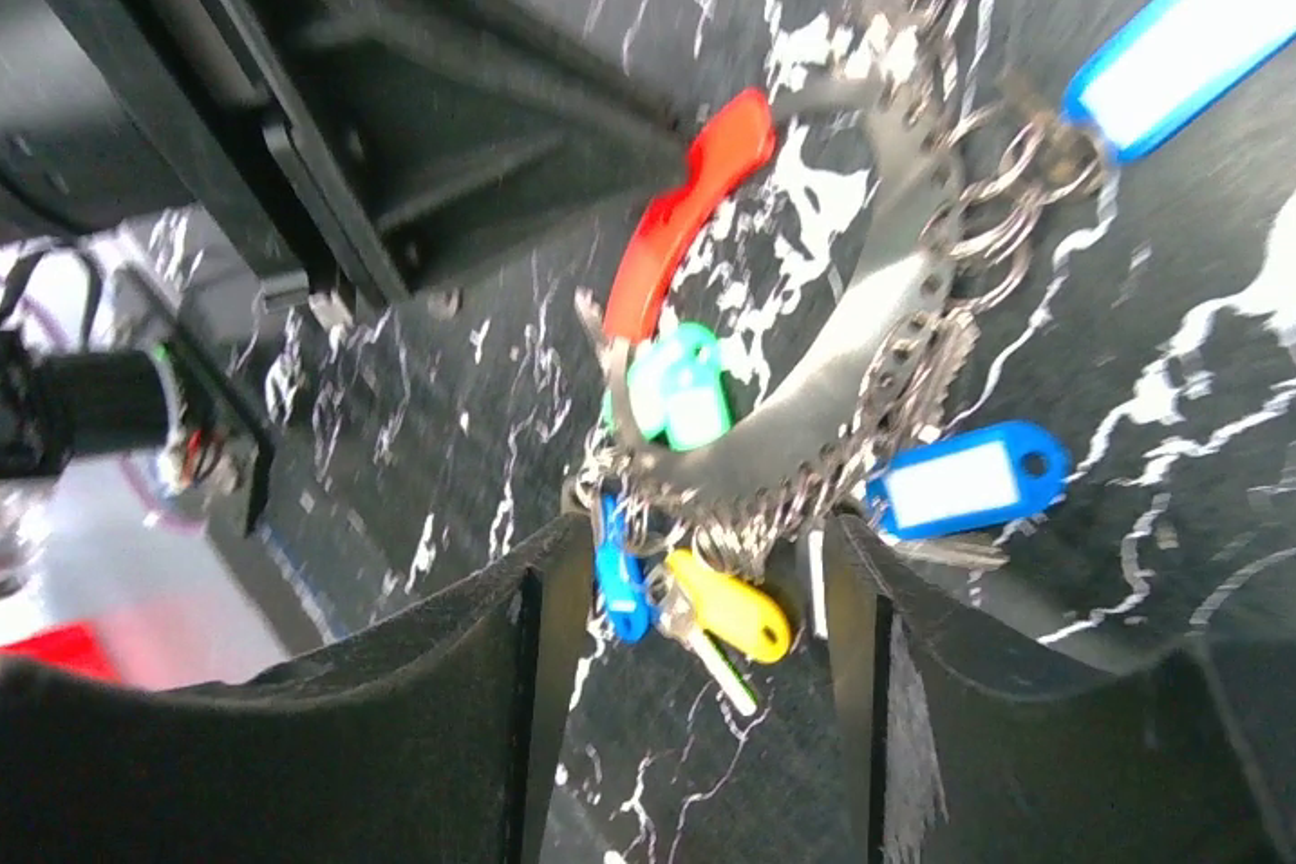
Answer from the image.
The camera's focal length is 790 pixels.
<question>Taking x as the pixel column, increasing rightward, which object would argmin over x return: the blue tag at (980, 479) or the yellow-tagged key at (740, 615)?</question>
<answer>The yellow-tagged key</answer>
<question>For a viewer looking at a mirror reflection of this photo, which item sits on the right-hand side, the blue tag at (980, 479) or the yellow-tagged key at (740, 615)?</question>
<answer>The yellow-tagged key</answer>
